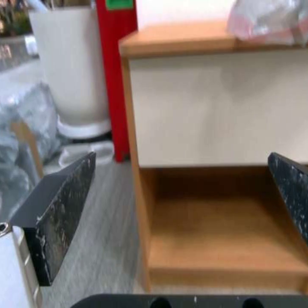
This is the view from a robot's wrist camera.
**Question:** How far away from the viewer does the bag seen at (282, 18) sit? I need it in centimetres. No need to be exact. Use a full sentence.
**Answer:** Along the camera's viewing axis, the bag seen at (282, 18) is 25 cm out.

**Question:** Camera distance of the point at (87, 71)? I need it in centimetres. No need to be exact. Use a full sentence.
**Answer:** The range from the camera to the point at (87, 71) is 93 cm.

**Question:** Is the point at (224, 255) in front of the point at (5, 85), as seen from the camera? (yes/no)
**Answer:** yes

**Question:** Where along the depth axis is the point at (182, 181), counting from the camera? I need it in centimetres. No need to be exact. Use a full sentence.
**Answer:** Along the camera's viewing axis, the point at (182, 181) is 70 cm out.

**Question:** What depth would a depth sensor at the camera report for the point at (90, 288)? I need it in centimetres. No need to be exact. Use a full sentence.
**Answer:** Looking through the camera, the point at (90, 288) is about 54 cm away.

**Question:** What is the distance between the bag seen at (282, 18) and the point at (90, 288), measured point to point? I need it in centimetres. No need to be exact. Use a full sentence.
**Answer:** Measured point to point, the bag seen at (282, 18) and the point at (90, 288) are 58 cm apart.

